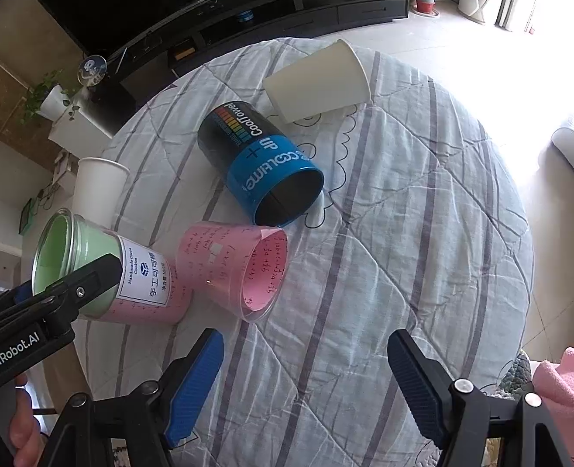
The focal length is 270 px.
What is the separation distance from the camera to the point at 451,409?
0.056 metres

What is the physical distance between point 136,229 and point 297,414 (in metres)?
0.248

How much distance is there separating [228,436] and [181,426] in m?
0.163

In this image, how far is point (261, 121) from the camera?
0.208 metres

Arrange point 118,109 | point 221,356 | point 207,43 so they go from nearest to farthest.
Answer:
point 221,356 → point 207,43 → point 118,109

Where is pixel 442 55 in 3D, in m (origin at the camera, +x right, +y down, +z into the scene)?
(0.896, -1.118, 1.160)

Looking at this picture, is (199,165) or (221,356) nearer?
(221,356)

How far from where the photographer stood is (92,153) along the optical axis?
4.696 feet

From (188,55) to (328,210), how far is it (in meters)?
1.547

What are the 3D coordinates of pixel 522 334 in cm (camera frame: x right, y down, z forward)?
(20.7, 8.2, 15.6)

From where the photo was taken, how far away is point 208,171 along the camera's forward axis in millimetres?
270

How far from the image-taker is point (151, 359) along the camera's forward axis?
0.716 ft

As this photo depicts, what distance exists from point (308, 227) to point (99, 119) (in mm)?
1810

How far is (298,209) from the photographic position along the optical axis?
0.226 meters

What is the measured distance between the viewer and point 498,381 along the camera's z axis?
14.8 cm

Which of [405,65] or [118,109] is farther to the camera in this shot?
[118,109]

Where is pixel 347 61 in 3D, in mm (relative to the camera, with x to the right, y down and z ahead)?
(49, -152, 196)

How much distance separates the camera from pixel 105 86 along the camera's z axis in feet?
3.706

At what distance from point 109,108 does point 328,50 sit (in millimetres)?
1773

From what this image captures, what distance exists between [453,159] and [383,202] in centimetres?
8.8

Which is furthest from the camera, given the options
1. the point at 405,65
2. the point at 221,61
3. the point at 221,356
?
the point at 221,61

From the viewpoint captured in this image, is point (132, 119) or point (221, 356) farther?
point (132, 119)

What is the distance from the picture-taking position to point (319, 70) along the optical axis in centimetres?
20.8
